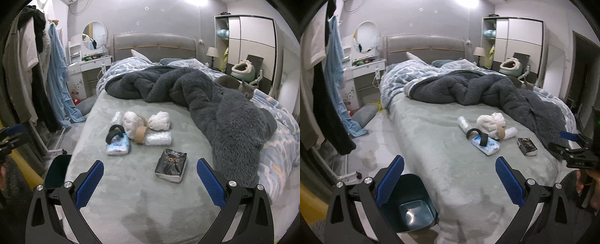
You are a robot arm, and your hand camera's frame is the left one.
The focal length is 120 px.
Q1. Tell me by how much the spot at pixel (68, 82) is farther from the camera than the blue-white wipes pack seen at (118, 145). (Unit: centimetres)
A1. Depth difference is 109.8 cm.

Q2. Let me know the depth of the spot at pixel (72, 54). (Unit: centimetres)
A2. It's 132.3 cm away.

Q3. please estimate depth for the brown tape roll seen at (139, 134)
(Unit: centimetres)
A3. About 28.0 cm from the camera.

Q4. How far is the dark fleece blanket seen at (215, 105) from where the picture was taken in centimetres?
A4. Roughly 32.9 cm from the viewpoint.

Q5. Which one is deeper in the image, the grey-green bed seen at (119, 203) or the dressing table seen at (88, 66)?
A5. Farther: the dressing table

Q6. which is deeper the spot at pixel (108, 111) or the spot at pixel (141, 219)
A6. The spot at pixel (108, 111) is deeper.

Q7. Please estimate how far the brown tape roll seen at (139, 134) lies from the spot at pixel (68, 82). (Unit: centimetres)
A7. Just about 180.0 cm.

